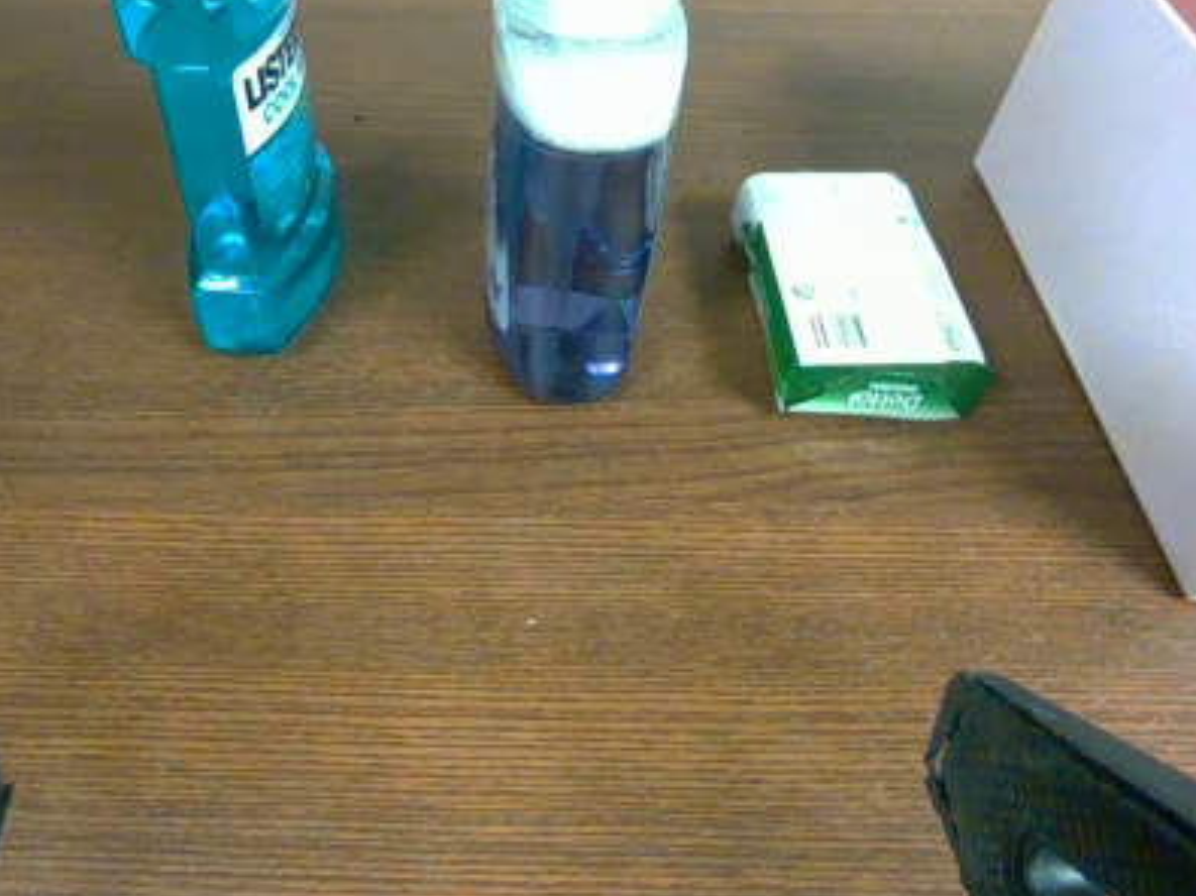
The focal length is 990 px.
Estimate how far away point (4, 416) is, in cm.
28.4
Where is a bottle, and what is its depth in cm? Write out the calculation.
Pixel: (591, 46)
Edge pixels: (497, 122), (673, 126)
Span in the image = √((673 - 497)² + (126 - 122)²) = 176 px
Actual span ≈ 4.2 cm
Distance = focal length · actual span / span in the image = 990 · 4.2 / 176 = 23.6 cm
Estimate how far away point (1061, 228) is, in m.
0.310
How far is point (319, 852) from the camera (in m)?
0.206
